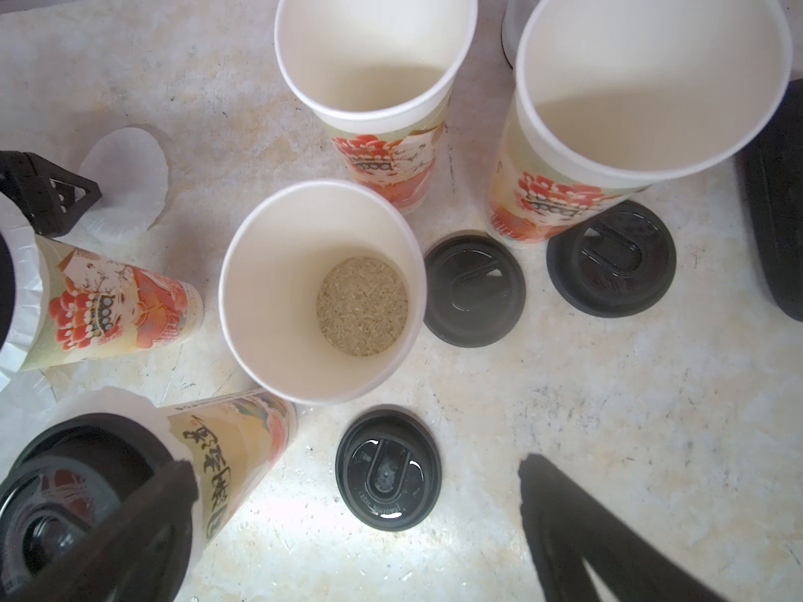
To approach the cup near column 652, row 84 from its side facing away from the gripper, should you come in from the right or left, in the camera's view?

right

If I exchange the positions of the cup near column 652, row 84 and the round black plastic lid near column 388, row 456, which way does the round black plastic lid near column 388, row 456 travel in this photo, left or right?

right

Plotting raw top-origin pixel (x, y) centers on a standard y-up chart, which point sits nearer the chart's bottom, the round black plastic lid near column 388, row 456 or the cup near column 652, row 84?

the cup

